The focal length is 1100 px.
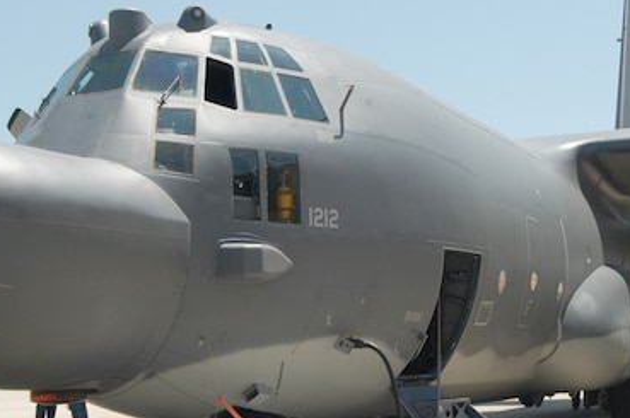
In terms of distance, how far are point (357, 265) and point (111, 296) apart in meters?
2.49

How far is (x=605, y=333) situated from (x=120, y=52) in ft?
25.1

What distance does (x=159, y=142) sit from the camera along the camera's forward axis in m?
8.11

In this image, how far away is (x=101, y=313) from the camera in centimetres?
728

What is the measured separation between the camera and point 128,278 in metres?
7.38

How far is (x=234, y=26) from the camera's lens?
943 cm

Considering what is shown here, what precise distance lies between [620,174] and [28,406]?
839 inches

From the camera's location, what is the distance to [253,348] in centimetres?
846

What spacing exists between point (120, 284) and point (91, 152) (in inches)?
44.5

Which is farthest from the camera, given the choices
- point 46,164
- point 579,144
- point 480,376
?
point 579,144

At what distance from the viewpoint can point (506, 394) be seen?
42.7 ft

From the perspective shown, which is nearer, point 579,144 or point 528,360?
point 528,360

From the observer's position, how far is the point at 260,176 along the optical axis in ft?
28.1

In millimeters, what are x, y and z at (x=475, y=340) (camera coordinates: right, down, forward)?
(1625, 1331, 11060)

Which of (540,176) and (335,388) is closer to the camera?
(335,388)

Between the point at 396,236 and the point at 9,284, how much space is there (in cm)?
375

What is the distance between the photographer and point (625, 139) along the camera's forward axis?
50.0 feet

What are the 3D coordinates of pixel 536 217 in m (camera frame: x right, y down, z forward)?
(2.53, 0.10, 12.52)

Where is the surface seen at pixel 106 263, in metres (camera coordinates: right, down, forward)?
(-1.36, 0.36, 7.22)

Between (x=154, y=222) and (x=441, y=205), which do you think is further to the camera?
(x=441, y=205)

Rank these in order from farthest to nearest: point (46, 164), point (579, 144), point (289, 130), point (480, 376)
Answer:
point (579, 144) > point (480, 376) > point (289, 130) > point (46, 164)

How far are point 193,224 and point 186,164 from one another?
1.55 feet

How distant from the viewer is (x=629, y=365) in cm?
1489
